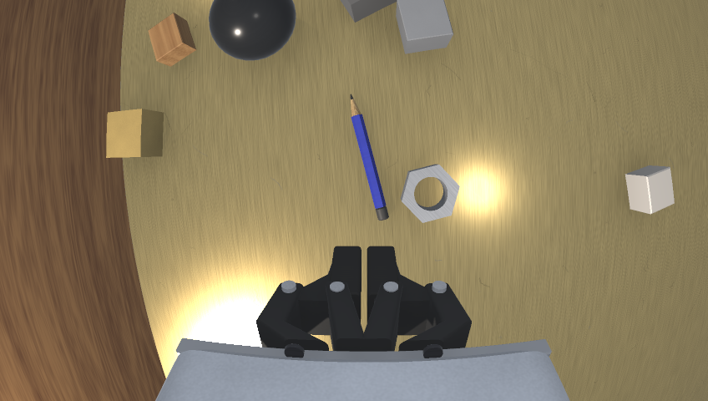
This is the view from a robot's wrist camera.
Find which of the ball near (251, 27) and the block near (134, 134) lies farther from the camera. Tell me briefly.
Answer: The block is farther.
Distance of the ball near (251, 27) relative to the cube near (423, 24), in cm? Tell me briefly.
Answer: I'd say 11.9 cm.
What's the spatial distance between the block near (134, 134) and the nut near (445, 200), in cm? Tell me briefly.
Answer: Around 25.8 cm, point to point.
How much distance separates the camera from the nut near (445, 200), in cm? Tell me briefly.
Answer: Close to 25.4 cm.
